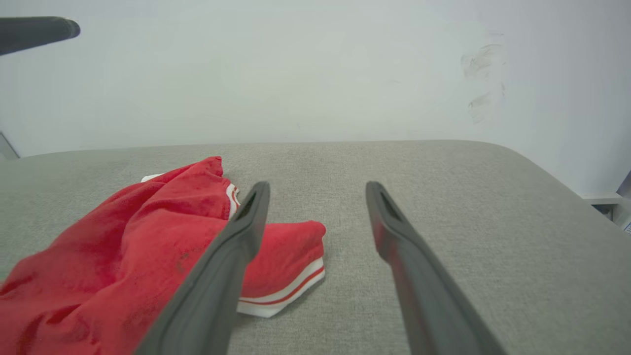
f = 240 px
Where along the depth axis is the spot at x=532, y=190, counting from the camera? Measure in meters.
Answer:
0.302 meters.
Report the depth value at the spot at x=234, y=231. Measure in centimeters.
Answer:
8.1 centimeters.
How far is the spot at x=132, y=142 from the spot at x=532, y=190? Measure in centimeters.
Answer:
90.9 centimeters.
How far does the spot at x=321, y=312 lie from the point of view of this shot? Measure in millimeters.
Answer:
183 millimeters.
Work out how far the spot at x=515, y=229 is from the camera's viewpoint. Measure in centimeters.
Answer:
24.6 centimeters.
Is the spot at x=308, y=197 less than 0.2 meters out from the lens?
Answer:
No.
